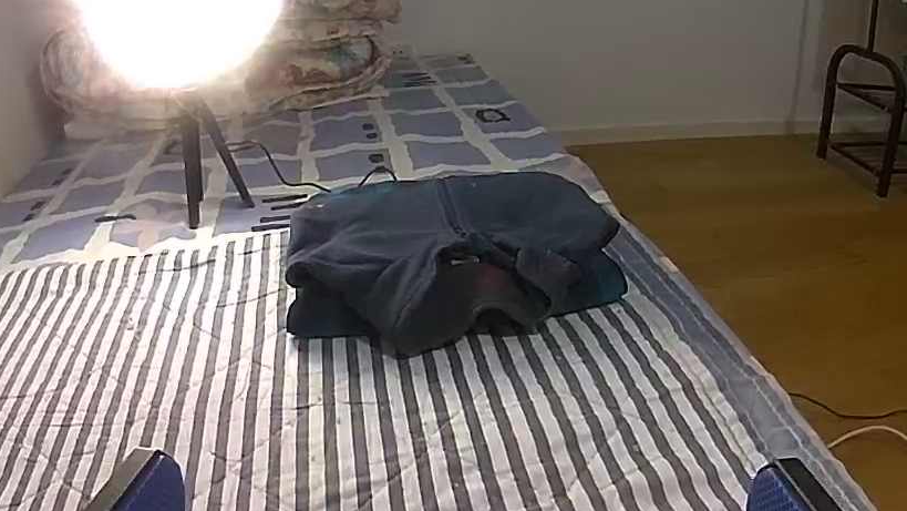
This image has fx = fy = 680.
Q1. Which way should a virtual pan shift the view, left or right, so that the clothes rack at (888, 157) drifts toward the centre?
A1. right

Q2. Would shoving the clothes rack at (888, 157) rightward bring it closer to the middle of the picture?
A2. no

